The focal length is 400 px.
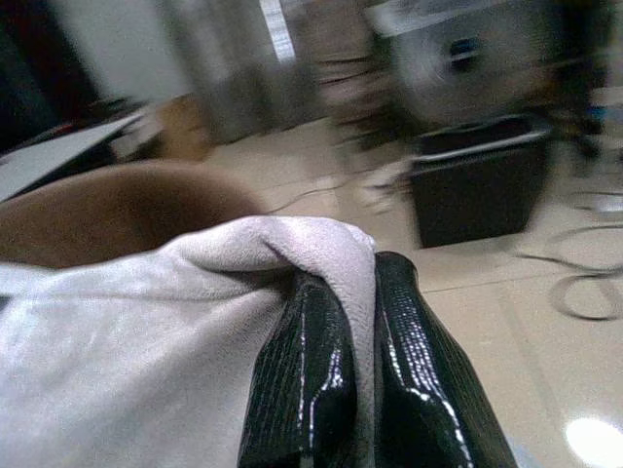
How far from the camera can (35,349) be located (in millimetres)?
117

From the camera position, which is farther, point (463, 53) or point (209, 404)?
point (463, 53)

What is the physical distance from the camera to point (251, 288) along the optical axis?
10.0 cm

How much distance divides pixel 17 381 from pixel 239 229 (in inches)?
3.38

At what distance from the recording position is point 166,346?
0.102 metres

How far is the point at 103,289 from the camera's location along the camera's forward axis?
12.1 cm

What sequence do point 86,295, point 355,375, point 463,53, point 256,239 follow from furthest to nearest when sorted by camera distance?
point 463,53 > point 86,295 > point 256,239 > point 355,375

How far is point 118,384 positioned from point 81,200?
3.139 ft

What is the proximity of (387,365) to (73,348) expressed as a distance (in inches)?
3.81

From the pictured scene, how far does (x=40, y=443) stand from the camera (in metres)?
0.104

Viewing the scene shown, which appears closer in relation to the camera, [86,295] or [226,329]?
[226,329]

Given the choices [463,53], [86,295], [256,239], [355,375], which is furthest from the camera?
[463,53]

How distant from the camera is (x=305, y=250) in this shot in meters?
0.080

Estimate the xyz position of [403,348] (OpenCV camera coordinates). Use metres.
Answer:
(0.014, 0.018, 0.061)

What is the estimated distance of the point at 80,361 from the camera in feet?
0.363

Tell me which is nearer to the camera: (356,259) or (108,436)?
(356,259)

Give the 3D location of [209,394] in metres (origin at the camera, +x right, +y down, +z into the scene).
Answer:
(-0.025, 0.039, 0.096)

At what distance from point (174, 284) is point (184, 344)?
18 millimetres

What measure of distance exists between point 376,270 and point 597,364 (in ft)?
3.478

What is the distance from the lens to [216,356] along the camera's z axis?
0.098m

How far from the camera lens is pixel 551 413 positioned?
84.1 centimetres

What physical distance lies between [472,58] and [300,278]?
118.5cm

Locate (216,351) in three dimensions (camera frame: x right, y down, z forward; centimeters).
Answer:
(-2.4, 2.9, 9.8)
